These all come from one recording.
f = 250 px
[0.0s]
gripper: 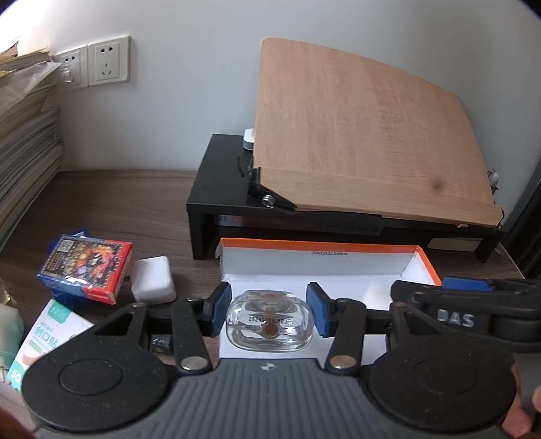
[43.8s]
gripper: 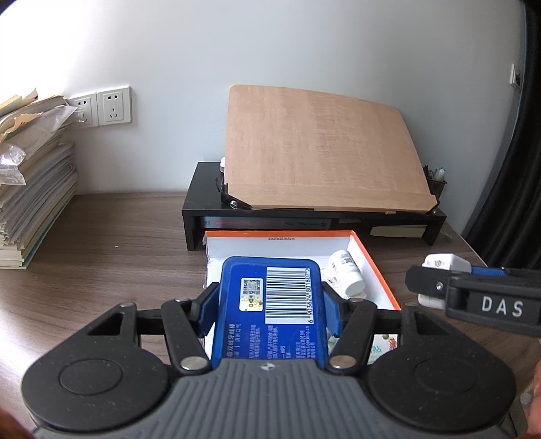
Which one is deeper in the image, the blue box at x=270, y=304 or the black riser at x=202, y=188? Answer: The black riser
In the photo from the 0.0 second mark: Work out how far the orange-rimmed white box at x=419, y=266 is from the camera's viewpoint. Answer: 25.5 cm
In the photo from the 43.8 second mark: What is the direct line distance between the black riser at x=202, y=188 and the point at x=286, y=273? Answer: 30.2 cm
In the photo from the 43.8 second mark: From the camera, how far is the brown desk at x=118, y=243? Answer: 37.9 cm
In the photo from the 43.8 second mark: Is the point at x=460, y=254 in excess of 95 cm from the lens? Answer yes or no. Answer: No
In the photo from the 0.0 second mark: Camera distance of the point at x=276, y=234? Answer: 30.4 cm
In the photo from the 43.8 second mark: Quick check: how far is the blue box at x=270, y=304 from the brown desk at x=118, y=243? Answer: 36.6 cm
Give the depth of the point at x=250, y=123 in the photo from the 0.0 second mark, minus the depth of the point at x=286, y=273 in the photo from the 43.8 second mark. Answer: 24.7 cm
